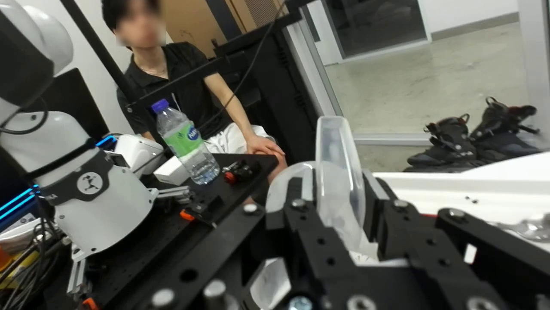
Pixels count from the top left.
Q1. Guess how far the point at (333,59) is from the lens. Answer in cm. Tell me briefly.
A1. The depth of the point at (333,59) is 459.5 cm.

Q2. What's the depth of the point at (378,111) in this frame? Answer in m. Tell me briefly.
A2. In this image, the depth of the point at (378,111) is roughly 2.924 m.

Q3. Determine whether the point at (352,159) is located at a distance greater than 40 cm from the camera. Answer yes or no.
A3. No.

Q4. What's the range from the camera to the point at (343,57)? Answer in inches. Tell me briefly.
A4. The point at (343,57) is at a depth of 175.9 in.

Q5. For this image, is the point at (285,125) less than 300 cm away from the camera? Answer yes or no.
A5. Yes.

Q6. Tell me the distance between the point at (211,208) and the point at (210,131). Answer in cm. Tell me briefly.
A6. The 3D distance between the point at (211,208) and the point at (210,131) comes to 105.9 cm.

